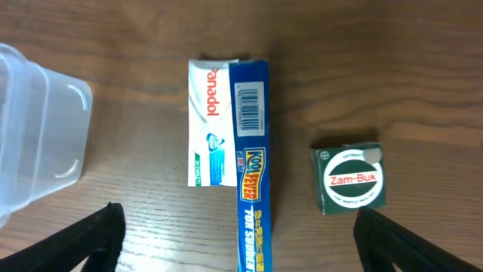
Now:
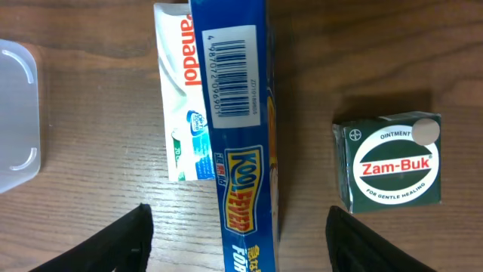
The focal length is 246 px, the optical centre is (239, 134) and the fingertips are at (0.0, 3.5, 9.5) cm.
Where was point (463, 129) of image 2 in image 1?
[400, 156]
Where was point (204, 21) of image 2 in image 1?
[236, 77]
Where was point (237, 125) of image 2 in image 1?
[251, 135]
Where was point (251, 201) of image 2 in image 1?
[258, 180]
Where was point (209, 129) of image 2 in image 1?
[234, 137]
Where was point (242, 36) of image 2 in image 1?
[256, 87]
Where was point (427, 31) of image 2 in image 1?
[370, 88]
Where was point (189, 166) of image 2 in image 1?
[204, 174]
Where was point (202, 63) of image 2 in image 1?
[233, 100]
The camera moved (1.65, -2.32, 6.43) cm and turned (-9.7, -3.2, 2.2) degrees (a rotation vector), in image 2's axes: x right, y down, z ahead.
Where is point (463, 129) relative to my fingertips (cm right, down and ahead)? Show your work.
Same point in image 1: (400, 156)
Lens distortion: small
Corrected for the turn = (400, 156) rotated by (9.7, 3.2, -2.2) degrees = (421, 108)
Parallax in x = 421 - 463 = -42 px
Pixels from centre = 421 - 239 = 182 px
Depth = (focal length * move right - pixels from centre * move ahead) / parallax = (246 * 1.65 - 182 * 6.43) / (-42) = (405.9 - 1170.26) / (-42) = -764.36 / (-42) = 18.2 cm
Right of the camera ≈ 16.8 cm
Down from the camera ≈ -0.4 cm
Offset = (right, down, depth) - fingertips = (16.8, -0.4, 18.2) - (0.0, 3.5, 9.5) = (16.8, -3.9, 8.7) cm
Is that point where the fingertips would close? no
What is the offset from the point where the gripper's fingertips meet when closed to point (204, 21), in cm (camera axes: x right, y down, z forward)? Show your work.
Same point in image 1: (236, 77)
Lens distortion: small
Corrected for the turn = (236, 77) rotated by (9.7, 3.2, -2.2) degrees = (247, 31)
Parallax in x = 247 - 204 = 43 px
Pixels from centre = 247 - 239 = 8 px
Depth = (focal length * move right - pixels from centre * move ahead) / parallax = (246 * 1.65 - 8 * 6.43) / 43 = (405.9 - 51.44) / 43 = 354.46 / 43 = 8.2 cm
Right of the camera = (x - centre x) * depth / focal length = (204 - 239) * 8.2 / 246 = -1.2 cm
Down from the camera = (y - centre y) * depth / focal length = (21 - 134) * 8.2 / 246 = -3.8 cm
Offset = (right, down, depth) - fingertips = (-1.2, -3.8, 8.2) - (0.0, 3.5, 9.5) = (-1.2, -7.3, -1.3) cm
Is that point where the fingertips would close? no
